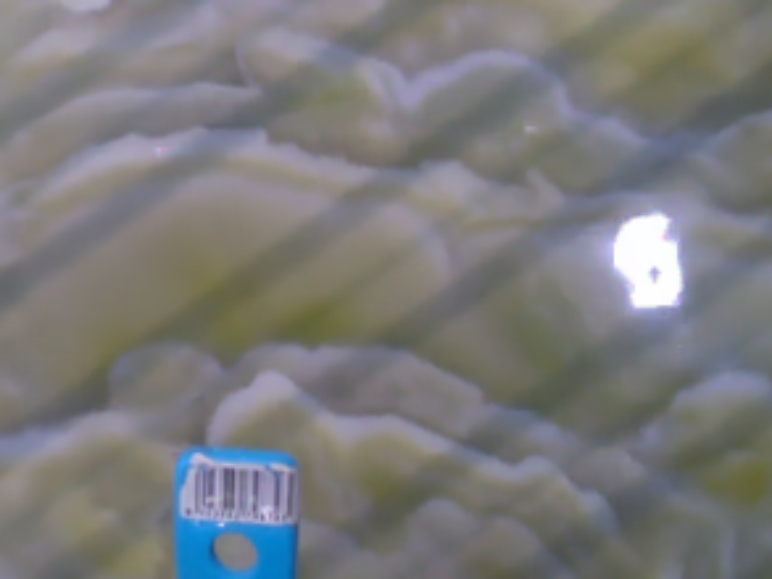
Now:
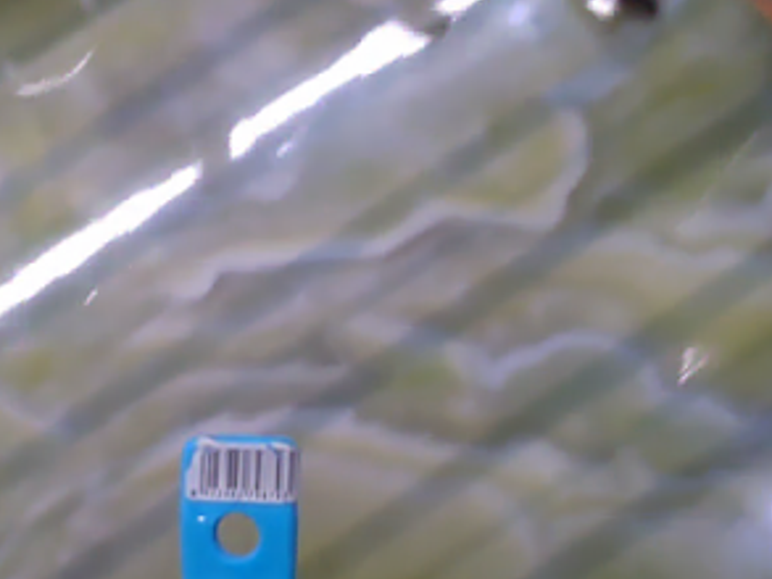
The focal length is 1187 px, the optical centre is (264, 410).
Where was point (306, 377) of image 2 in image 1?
[217, 97]
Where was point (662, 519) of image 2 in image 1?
[564, 240]
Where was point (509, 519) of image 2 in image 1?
[419, 241]
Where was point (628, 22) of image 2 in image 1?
out of view
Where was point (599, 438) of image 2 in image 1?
[509, 159]
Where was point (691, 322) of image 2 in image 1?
[603, 41]
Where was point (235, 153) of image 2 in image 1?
out of view
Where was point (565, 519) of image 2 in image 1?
[472, 241]
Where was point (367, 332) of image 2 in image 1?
[280, 49]
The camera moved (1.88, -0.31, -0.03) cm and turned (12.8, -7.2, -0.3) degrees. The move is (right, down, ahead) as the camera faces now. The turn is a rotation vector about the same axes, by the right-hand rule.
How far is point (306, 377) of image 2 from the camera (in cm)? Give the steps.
Match in image 1: (217, 97)
Lens distortion: small
Corrected for the turn = (217, 97) rotated by (-12.8, 7.2, 0.3) degrees = (367, 369)
Disparity in x = 367 - 306 = 61 px
Pixels from centre = 367 - 264 = 103 px
Depth = (focal length × move right - pixels from centre × move ahead) / disparity = (1187 × 1.88 - 103 × (-0.03)) / 61 = (2231.56 - (-3.09)) / 61 = 2234.65 / 61 = 36.6 cm
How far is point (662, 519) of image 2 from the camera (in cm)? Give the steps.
Match in image 1: (564, 240)
Lens distortion: small
Corrected for the turn = (564, 240) rotated by (-12.8, 7.2, 0.3) degrees = (727, 507)
Disparity in x = 727 - 662 = 65 px
Pixels from centre = 727 - 264 = 463 px
Depth = (focal length × move right - pixels from centre × move ahead) / disparity = (1187 × 1.88 - 463 × (-0.03)) / 65 = (2231.56 - (-13.89)) / 65 = 2245.45 / 65 = 34.5 cm
